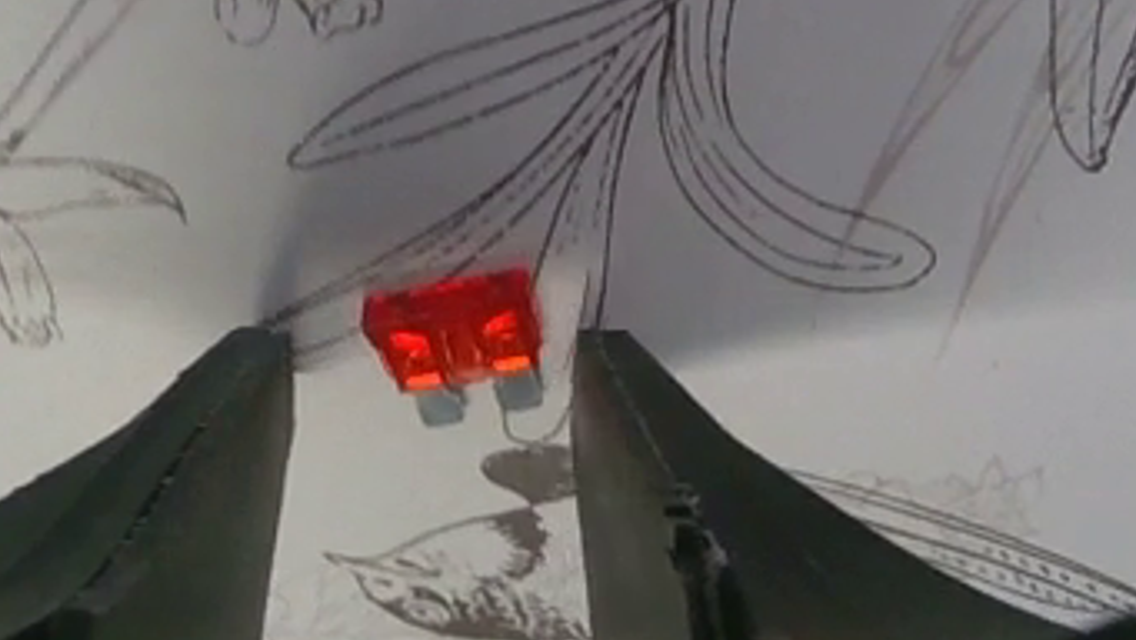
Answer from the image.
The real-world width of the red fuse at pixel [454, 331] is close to 1.8 centimeters.
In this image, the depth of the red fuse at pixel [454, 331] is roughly 14.7 centimeters.
